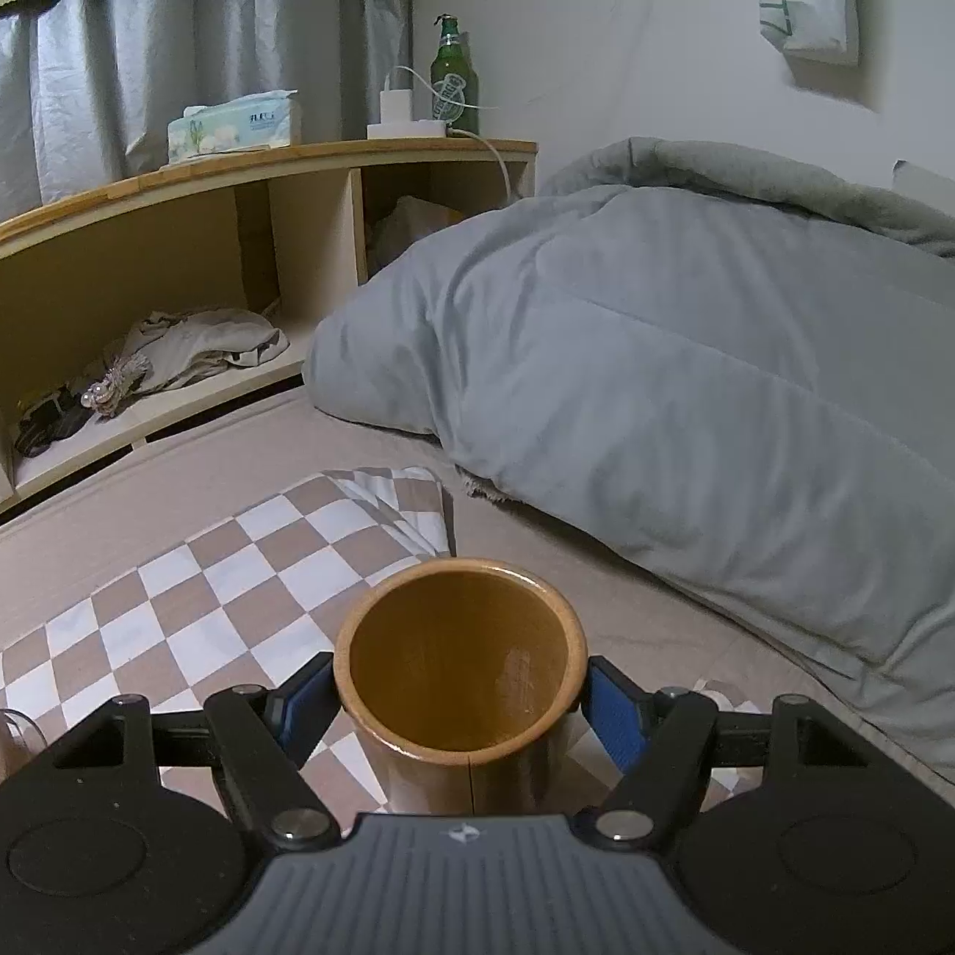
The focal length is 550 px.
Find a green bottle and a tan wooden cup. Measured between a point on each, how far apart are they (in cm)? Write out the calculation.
Green bottle: at (453, 78), depth ~ 69.1 cm
Tan wooden cup: at (461, 661), depth ~ 18.0 cm
Gap in the image plane ~ 81.4 cm
Depth gap = 69.1 - 18.0 = 51.1 cm
Straight-line distance = sqrt(gap in the image plane**2 + depth gap**2) = sqrt(81.4**2 + 51.1**2) = 96.1 cm
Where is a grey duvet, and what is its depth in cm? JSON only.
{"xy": [771, 376], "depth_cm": 33.5}
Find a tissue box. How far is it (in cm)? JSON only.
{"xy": [261, 120], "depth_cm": 52.5}
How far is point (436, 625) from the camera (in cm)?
17.2
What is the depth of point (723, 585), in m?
0.38
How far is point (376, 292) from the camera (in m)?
0.54
